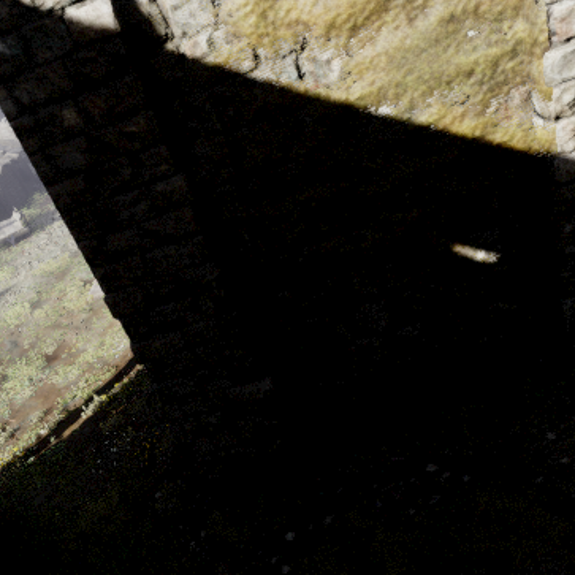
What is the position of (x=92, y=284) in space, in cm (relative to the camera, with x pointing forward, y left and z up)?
(1590, 641, 12)

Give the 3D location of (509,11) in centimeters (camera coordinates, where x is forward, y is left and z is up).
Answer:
(458, -192, 244)

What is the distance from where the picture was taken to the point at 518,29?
183 inches

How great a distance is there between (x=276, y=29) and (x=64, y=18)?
1.84 m

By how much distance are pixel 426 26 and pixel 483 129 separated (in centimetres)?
115

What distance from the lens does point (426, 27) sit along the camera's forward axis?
457 centimetres

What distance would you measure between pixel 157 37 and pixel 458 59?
2760 mm

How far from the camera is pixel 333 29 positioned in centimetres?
449

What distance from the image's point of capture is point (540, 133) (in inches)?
198

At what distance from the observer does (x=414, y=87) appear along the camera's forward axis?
190 inches

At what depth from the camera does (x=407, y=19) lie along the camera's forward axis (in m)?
4.52

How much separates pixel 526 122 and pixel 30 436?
35.0ft

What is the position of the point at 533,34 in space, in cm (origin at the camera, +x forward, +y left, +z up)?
(453, -209, 220)

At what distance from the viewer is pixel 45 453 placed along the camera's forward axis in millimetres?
9701

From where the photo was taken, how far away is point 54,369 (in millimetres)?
12989

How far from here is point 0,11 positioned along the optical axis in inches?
155
